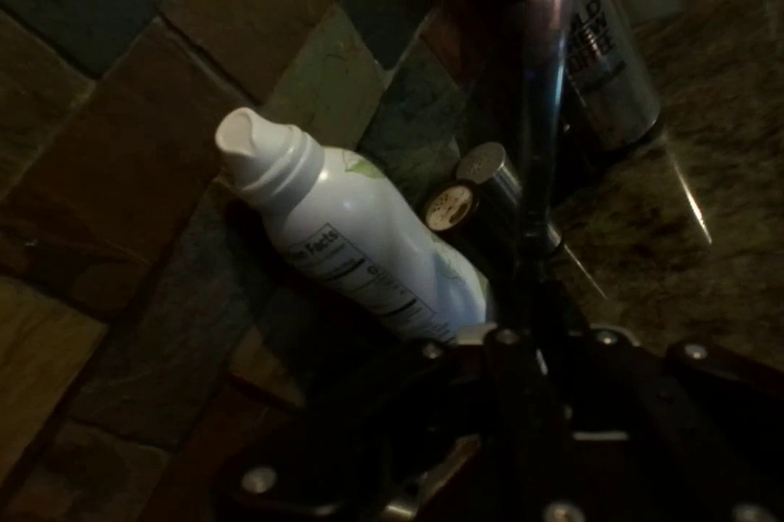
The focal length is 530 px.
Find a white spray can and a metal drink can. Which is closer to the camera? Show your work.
White spray can: at (387, 246), depth: about 20.9 cm
Metal drink can: at (612, 88), depth: about 31.5 cm
Depths: 20.9 < 31.5
Answer: white spray can
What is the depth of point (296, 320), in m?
0.242
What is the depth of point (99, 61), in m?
0.181
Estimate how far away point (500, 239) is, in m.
0.295
